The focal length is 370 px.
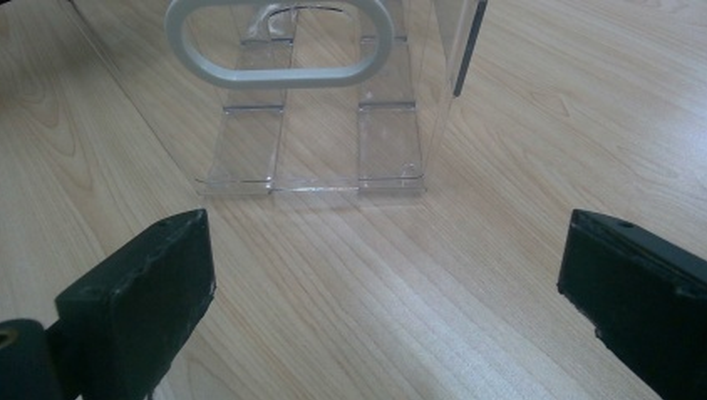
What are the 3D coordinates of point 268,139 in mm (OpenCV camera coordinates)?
(-60, -43, 260)

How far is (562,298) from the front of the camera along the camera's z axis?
19.2 centimetres

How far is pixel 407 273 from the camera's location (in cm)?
20.3

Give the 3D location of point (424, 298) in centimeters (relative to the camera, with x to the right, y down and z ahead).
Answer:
(3.8, 5.3, 19.5)

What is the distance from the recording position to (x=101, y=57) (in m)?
0.321

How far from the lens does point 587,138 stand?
0.247m

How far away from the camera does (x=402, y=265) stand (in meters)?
0.206

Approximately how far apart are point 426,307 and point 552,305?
0.066 metres

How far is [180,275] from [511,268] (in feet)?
0.586

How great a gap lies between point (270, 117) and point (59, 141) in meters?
0.159

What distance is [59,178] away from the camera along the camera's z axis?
0.251 m

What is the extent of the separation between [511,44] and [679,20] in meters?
0.146

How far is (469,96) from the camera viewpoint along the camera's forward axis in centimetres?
27.2

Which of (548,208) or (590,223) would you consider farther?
(548,208)

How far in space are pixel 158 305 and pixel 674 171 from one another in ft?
0.958

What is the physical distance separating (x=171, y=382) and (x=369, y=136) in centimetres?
18.6

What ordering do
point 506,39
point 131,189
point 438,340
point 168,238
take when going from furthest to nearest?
1. point 506,39
2. point 131,189
3. point 438,340
4. point 168,238

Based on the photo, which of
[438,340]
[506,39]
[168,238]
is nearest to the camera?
[168,238]

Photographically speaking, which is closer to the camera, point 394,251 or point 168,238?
point 168,238

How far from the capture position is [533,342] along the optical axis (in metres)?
0.181

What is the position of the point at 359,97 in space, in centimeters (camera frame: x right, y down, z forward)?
(0.4, -7.8, 27.7)

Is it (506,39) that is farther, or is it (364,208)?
(506,39)

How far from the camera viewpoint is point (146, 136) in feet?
0.879
